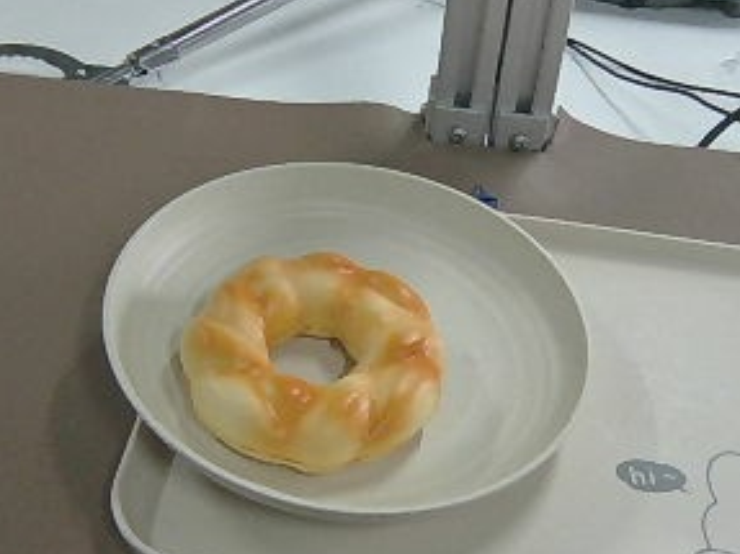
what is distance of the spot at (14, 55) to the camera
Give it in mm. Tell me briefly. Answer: The spot at (14, 55) appears at a camera distance of 851 mm.
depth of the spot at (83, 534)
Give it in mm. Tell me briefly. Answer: The spot at (83, 534) appears at a camera distance of 441 mm.
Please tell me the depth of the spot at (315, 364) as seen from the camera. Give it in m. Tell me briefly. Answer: The distance from the camera to the spot at (315, 364) is 0.490 m.
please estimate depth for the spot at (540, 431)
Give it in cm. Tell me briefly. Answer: The depth of the spot at (540, 431) is 47.5 cm.
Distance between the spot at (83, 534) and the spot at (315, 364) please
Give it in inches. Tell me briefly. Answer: The 3D distance between the spot at (83, 534) and the spot at (315, 364) comes to 4.4 in.
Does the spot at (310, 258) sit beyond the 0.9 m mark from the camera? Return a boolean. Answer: false
